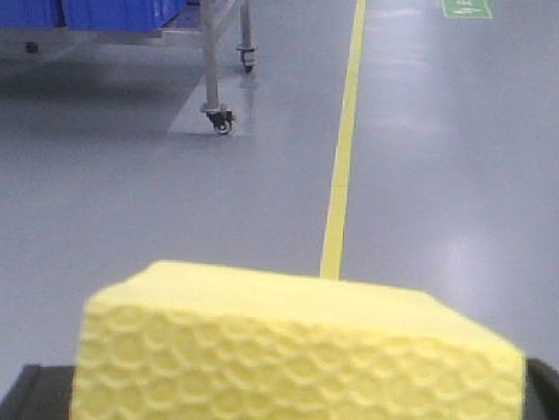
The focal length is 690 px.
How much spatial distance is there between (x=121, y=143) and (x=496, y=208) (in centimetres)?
136.1

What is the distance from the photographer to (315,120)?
2.787 meters

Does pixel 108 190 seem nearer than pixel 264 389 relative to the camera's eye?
No

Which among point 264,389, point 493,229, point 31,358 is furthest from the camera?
point 493,229

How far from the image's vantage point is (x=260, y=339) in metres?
0.074

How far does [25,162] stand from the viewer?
8.152 ft

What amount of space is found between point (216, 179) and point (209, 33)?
1.795ft

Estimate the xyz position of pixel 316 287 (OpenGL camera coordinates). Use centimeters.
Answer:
(0.5, -1.0, -9.3)

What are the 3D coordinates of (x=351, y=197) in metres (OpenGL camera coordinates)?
(0.229, 0.041, -2.220)

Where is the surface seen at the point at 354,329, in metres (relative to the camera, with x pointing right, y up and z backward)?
(0.008, -0.013, -0.075)

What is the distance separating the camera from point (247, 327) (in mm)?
74

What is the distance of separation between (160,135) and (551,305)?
156.9 centimetres

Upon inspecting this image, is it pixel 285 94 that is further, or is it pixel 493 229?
pixel 285 94

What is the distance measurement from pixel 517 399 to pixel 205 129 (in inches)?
105.02

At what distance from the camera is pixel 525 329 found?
5.356 feet

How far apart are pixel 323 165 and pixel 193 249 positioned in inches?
26.08

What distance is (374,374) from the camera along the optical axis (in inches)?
2.99

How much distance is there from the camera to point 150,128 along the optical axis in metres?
2.729

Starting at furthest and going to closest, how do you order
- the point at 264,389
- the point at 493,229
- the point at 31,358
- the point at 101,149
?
the point at 101,149, the point at 493,229, the point at 31,358, the point at 264,389

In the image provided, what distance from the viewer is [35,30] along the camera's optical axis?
8.416ft

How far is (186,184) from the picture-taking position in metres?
2.320

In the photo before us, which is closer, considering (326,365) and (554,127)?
(326,365)

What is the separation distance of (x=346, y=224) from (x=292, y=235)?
0.170 m
